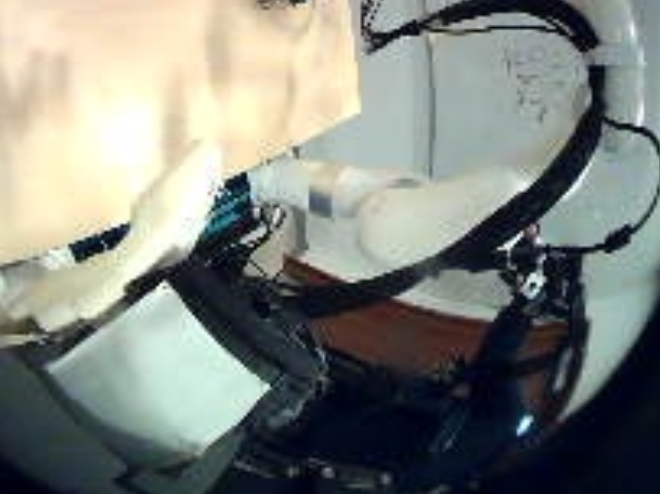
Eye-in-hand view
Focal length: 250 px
Compute the depth of pixel 336,82 in camera coordinates. No need to be exact. Reply in plain English. Close to 52 cm.
which one closer to camera, pixel 92,86 or pixel 290,222? Reply in plain English. Pixel 92,86.
How far off is pixel 326,40 from whoever took this picture? No need to be exact. Reply in plain English. It's 43 cm away.
Need depth of pixel 385,69 from the camera. No need to be exact. Reply in plain English. About 92 cm from the camera.
Pixel 222,56 and pixel 398,43: which one is nearer to the camera? Reply in plain English. Closer: pixel 222,56
How far is pixel 290,222 to pixel 92,86? No need to be exact. Reply in plain English. Straight line: 167 cm.
